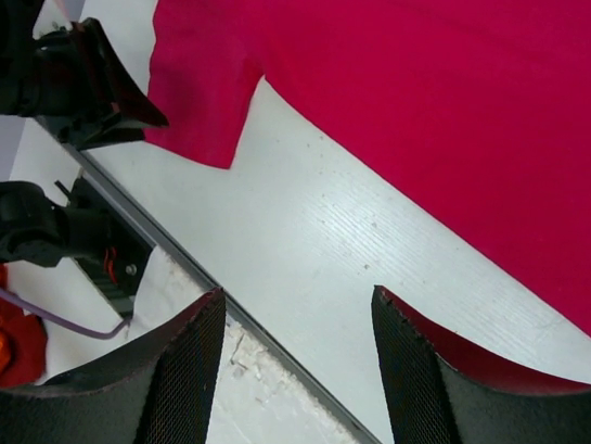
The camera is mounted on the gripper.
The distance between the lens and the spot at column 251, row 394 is 41.8 cm.
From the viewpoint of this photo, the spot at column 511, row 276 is 29.3 cm away.
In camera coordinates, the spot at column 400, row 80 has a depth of 34.4 cm.
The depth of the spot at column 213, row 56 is 46.7 cm.
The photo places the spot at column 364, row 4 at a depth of 36.2 cm.
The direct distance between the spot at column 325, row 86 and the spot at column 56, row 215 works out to 34.5 cm.
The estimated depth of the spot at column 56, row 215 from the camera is 49.8 cm.
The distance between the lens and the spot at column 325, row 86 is 38.3 cm.
